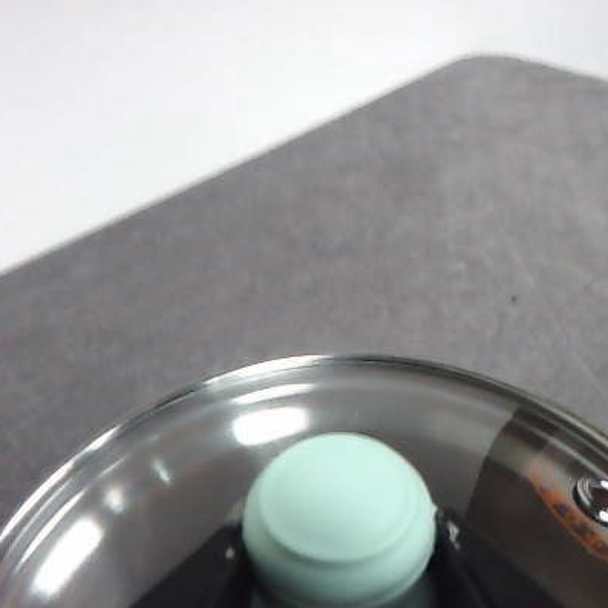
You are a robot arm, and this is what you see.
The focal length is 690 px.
**Say whether the lid @ (539,483) is less than 10 centimeters from the pincer tips. Write 1 for yes and 0 for no.**
1

